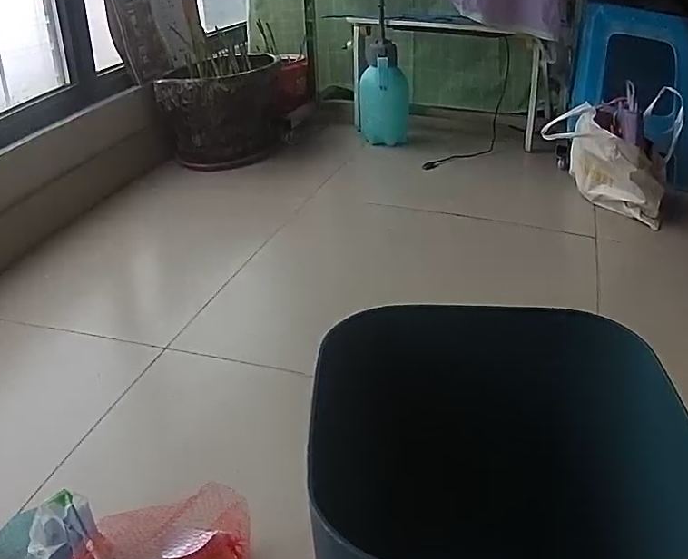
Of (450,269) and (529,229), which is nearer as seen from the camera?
(450,269)

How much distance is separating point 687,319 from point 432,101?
3.730 ft

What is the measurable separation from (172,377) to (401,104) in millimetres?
1118

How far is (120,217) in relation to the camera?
1409 mm

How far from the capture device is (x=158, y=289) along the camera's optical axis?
1.112 metres

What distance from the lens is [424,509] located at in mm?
492

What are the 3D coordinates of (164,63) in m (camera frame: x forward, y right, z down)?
(1.770, -0.472, -0.614)

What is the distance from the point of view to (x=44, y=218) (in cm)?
133.8

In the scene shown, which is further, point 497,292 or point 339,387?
point 497,292

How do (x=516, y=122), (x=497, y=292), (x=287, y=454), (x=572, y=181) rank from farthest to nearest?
1. (x=516, y=122)
2. (x=572, y=181)
3. (x=497, y=292)
4. (x=287, y=454)

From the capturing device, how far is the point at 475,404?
1.559ft

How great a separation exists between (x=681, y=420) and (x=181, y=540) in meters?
0.490

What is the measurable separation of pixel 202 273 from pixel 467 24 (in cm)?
103.6

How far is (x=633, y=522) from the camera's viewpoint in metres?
0.407

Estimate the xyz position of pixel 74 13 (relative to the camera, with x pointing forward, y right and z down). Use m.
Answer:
(1.421, -0.598, -0.656)

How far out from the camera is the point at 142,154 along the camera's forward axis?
166.5 cm

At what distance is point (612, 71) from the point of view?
1530 mm

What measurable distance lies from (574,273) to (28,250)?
1.060 metres

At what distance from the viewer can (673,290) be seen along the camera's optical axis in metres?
1.109

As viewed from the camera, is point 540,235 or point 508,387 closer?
point 508,387

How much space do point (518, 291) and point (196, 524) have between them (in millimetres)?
664

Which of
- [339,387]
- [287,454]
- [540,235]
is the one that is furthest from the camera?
[540,235]

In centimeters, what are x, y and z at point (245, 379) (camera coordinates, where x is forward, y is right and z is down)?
(87.6, -12.9, 13.1)
